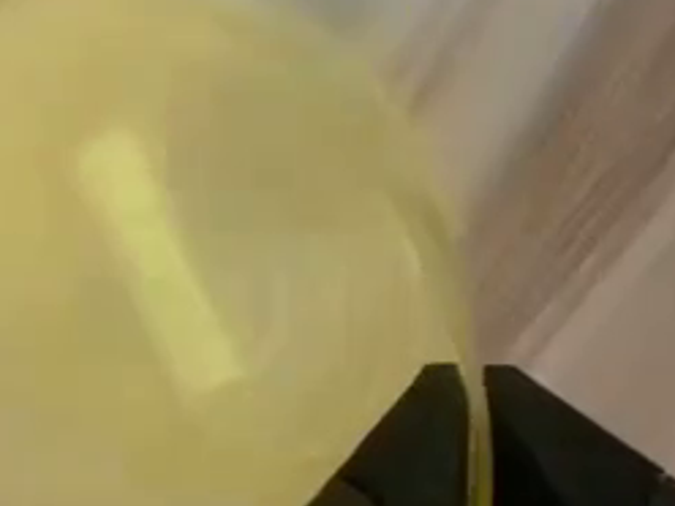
- Judging from the image, how far is the yellow bowl @ (4, 246) from the point at (137, 376), in millimetres?
= 35
- Distance of the yellow bowl @ (4, 246) from the lens, in millimetres?
= 171
- distance from camera to the point at (202, 480), in millimetres?
= 169
- Any idea how far the point at (660, 61) is from the point at (469, 425), in millimetres?
= 111
- Measured from the camera, is the point at (469, 425) farther than the point at (660, 61)? Return a boolean.
= False
